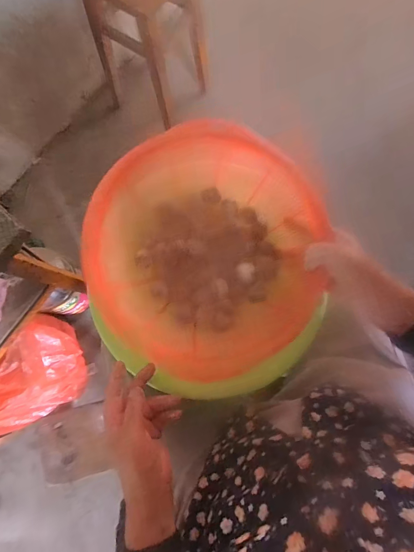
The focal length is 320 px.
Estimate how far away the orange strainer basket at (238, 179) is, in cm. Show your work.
Opposite edges: (205, 118), (205, 382)
True size ≈ 34.0 cm
Size in pixels = 382 − 118 = 264 px
Depth = focal length × true size ÷ size in pixels = 320 × 34.0 ÷ 264 = 41.2 cm
